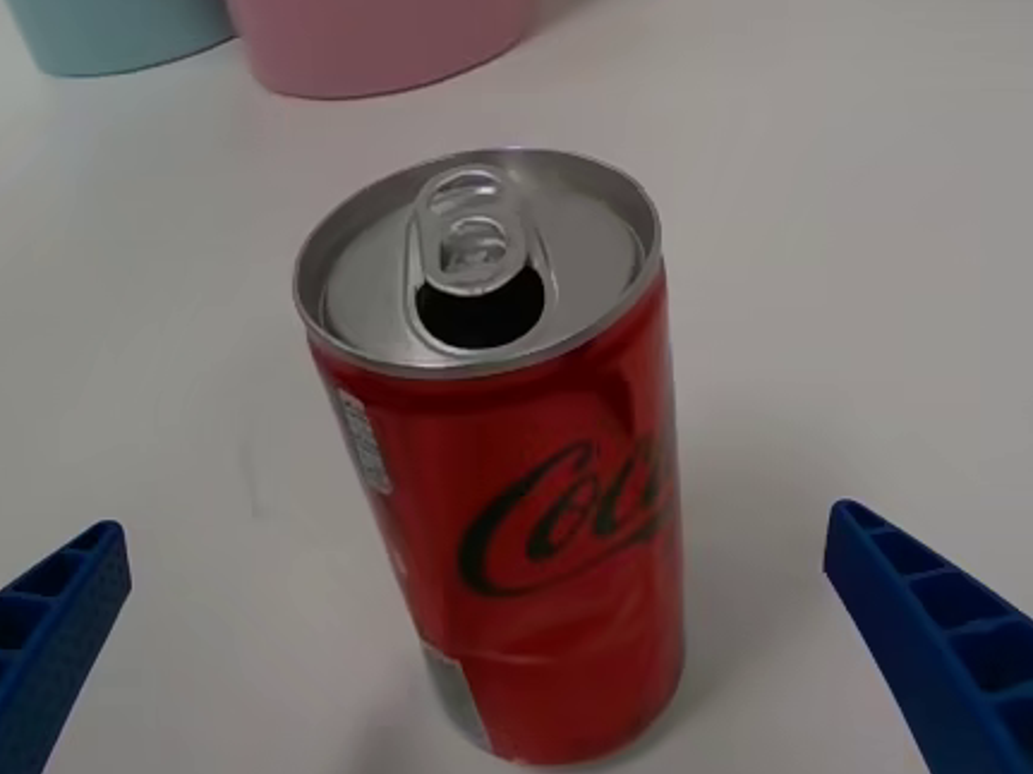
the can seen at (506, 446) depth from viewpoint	12.1 cm.
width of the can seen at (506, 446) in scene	4.7 cm.
